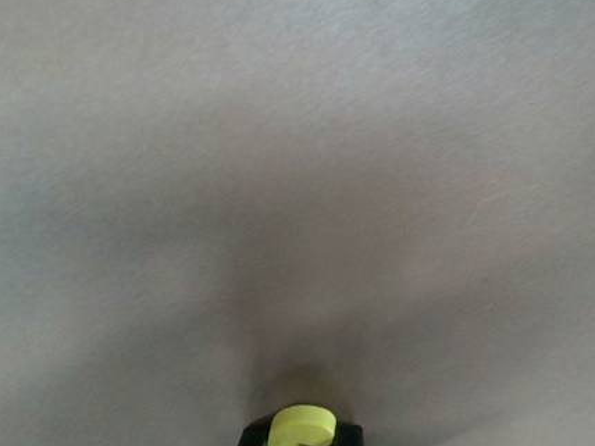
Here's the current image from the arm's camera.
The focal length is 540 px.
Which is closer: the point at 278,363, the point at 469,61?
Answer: point at 469,61
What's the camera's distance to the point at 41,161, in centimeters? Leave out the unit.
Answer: 13.5
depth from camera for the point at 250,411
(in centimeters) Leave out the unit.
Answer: 15.2
